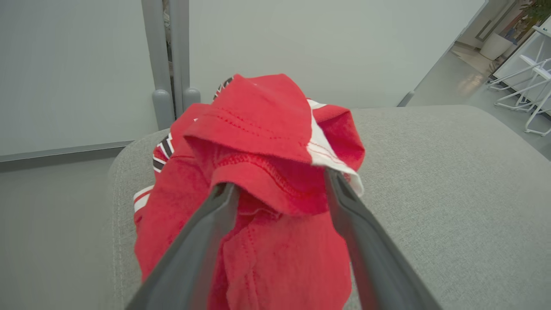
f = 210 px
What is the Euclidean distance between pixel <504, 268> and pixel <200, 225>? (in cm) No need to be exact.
37 cm
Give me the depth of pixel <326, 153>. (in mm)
106 mm
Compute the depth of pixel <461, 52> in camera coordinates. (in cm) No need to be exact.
318 cm
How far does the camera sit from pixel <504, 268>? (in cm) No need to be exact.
25 cm
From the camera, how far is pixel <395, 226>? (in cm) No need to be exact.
25 cm
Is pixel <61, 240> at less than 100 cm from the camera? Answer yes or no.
yes
